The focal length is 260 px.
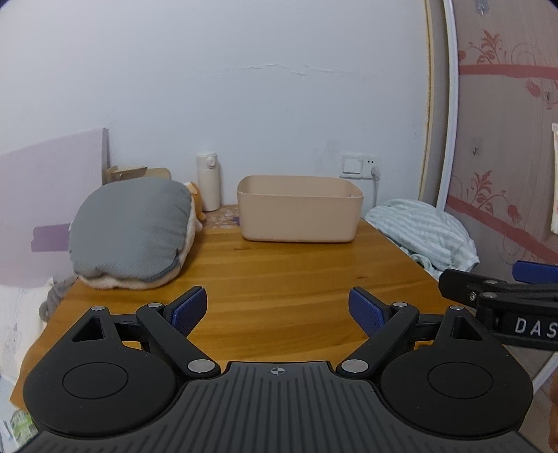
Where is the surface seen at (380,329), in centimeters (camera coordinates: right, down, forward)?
(3.4, 3.4, 7.9)

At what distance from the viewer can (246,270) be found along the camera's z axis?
0.500 meters

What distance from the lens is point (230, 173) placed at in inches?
32.40

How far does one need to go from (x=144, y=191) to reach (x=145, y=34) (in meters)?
0.561

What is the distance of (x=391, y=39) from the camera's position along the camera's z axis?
717 millimetres

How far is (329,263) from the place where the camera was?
0.532 metres

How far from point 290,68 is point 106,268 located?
0.753 meters

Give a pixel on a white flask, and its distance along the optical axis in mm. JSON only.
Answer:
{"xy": [208, 182], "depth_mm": 753}

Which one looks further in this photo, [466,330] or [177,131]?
[177,131]

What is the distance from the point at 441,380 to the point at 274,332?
1.072ft

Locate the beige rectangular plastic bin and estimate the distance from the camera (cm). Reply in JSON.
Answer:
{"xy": [300, 217], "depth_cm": 56.8}

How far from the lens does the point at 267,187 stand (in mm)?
740

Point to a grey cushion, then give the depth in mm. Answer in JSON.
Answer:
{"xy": [132, 226], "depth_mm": 431}

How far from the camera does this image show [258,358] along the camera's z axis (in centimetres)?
30.7

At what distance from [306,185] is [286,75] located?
368 millimetres

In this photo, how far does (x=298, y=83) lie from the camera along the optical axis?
74.5 cm

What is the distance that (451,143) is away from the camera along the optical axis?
790 millimetres

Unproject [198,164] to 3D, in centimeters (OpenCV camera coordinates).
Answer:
(-24.0, -19.1, 73.4)

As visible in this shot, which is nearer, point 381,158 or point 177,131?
point 177,131

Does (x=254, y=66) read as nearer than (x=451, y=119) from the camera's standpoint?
Yes
